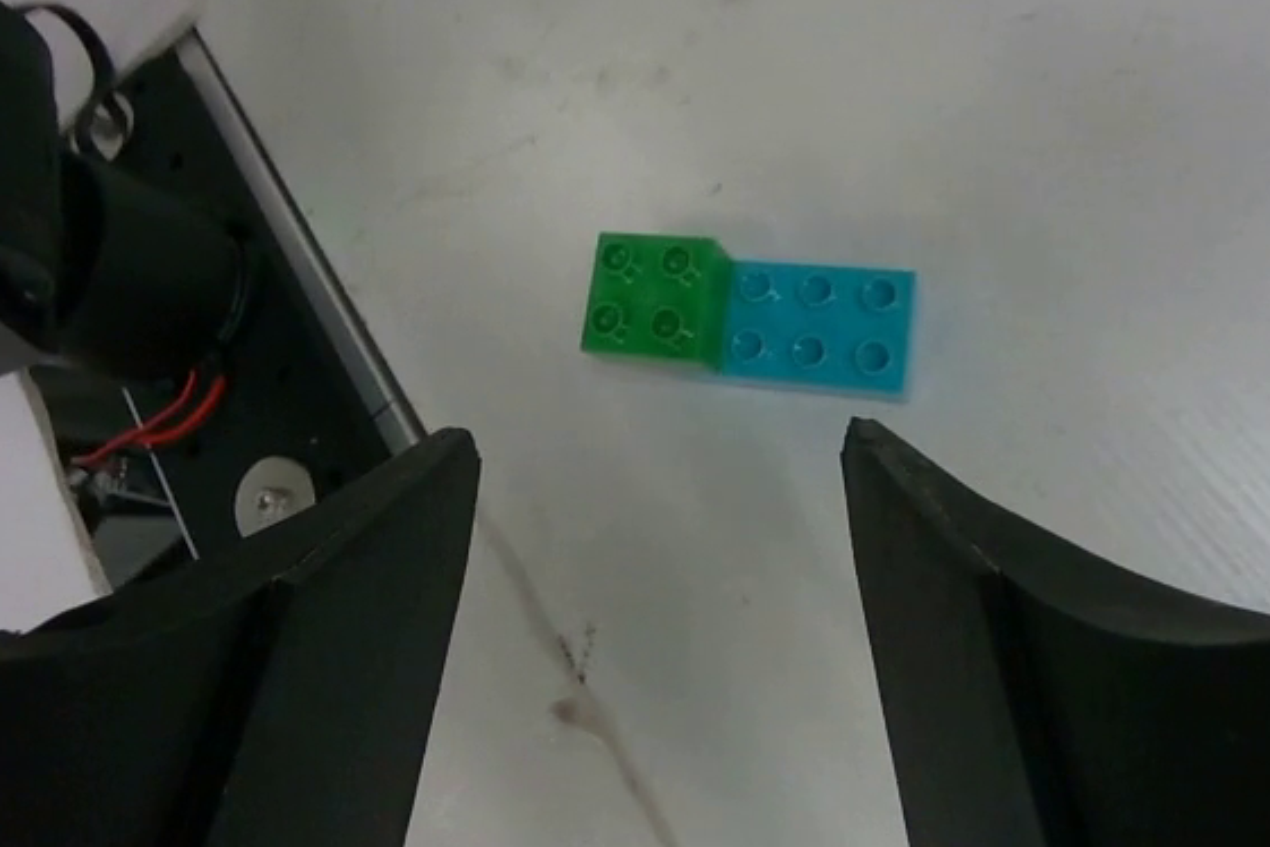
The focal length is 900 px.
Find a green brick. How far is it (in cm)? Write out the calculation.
Pixel: (659, 295)
Opposite edges: (588, 288), (727, 307)
Span in pixels = sqrt((727 - 588)**2 + (307 - 288)**2) = 140 px
Real span ~ 3.6 cm
Depth = focal length * real span / span in pixels = 900 * 3.6 / 140 = 23.1 cm
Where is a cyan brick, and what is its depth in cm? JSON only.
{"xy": [820, 329], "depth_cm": 22.8}
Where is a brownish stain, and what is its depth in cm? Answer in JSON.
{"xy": [562, 673], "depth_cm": 24.8}
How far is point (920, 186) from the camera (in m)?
0.248
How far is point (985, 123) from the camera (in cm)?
24.7
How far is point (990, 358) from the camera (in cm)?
23.3
